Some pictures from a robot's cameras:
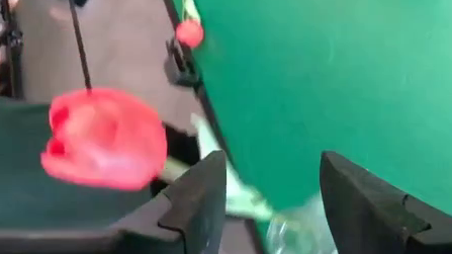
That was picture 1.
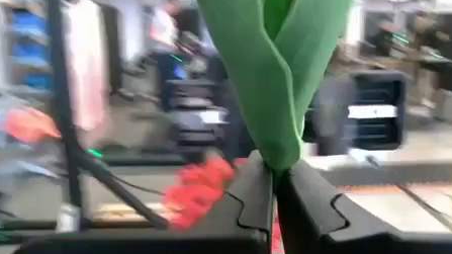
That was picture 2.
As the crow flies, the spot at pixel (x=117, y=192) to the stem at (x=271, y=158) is 79.6 centimetres.
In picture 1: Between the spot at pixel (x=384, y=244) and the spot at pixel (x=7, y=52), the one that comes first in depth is the spot at pixel (x=384, y=244).
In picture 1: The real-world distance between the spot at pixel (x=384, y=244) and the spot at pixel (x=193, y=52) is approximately 53.4 centimetres.
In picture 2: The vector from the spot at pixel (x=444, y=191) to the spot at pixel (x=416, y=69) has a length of 271.2 centimetres.
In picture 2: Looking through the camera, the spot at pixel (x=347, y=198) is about 7.1 centimetres away.
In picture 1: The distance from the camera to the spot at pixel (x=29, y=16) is 366.2 centimetres.
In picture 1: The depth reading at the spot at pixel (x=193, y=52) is 56.9 centimetres.
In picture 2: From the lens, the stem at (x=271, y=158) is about 9.4 centimetres away.
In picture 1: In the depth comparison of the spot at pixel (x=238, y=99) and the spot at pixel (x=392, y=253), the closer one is the spot at pixel (x=392, y=253).
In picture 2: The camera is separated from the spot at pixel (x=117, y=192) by 82.4 centimetres.
